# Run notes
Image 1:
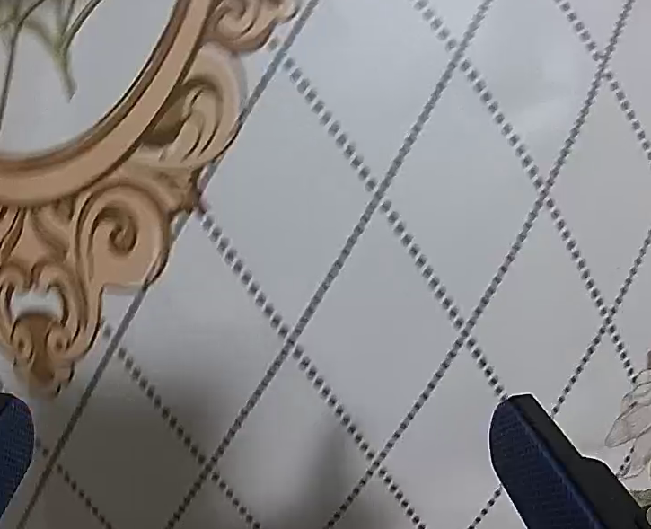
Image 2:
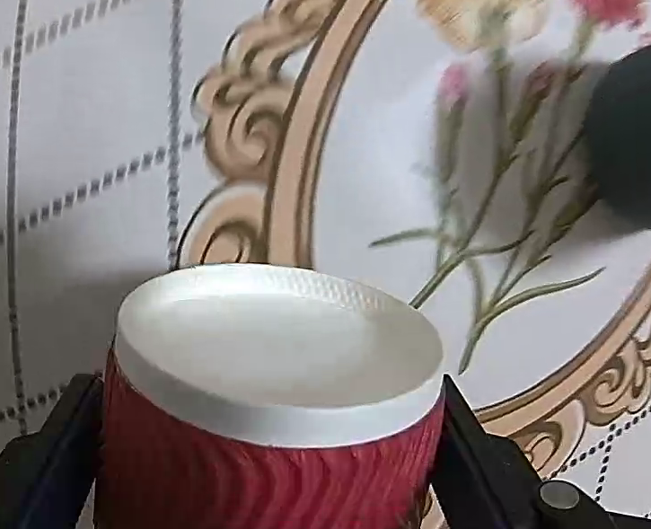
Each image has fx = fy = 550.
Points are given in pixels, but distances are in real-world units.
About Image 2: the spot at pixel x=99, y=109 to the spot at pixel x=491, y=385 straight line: 17.2 centimetres.
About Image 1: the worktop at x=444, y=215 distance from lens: 19.8 centimetres.
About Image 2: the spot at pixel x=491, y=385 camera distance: 19.7 centimetres.
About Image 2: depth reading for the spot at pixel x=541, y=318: 19.8 centimetres.
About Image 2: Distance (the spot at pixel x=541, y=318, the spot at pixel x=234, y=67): 14.4 centimetres.
